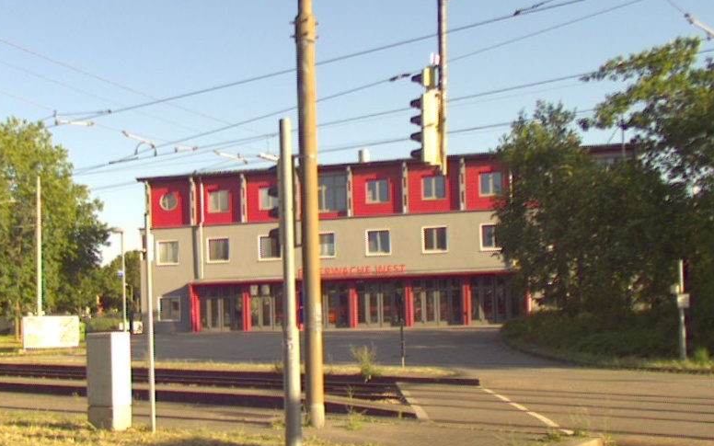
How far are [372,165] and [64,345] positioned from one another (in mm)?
27230

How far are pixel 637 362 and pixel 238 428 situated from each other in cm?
2545

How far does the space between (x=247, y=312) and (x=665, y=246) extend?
36384 mm

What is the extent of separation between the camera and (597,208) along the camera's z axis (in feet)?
141

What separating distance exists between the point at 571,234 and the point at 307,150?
3378 cm

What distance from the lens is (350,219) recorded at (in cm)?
6932

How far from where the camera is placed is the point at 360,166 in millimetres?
69501

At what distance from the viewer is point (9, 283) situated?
5813 centimetres

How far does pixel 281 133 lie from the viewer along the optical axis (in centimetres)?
911

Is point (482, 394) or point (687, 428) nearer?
point (687, 428)

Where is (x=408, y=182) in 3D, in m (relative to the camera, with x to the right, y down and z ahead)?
(3.47, -2.81, 69.73)

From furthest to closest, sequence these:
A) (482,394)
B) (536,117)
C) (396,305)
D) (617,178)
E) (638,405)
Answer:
1. (396,305)
2. (536,117)
3. (617,178)
4. (482,394)
5. (638,405)

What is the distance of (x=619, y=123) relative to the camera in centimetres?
5246

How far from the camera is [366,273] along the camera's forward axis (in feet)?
223

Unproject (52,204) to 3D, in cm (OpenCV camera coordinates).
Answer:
(-2565, -173, 7518)

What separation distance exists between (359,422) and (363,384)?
36.0ft

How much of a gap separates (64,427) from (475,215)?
58764mm

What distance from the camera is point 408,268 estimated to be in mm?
68454

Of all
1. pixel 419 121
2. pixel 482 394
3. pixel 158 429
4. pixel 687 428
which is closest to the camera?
pixel 158 429

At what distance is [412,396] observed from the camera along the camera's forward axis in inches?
723

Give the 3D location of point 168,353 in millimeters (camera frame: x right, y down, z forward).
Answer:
(-10709, 7199, 51337)

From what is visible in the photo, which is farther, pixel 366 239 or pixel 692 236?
pixel 366 239

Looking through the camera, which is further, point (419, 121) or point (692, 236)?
point (692, 236)
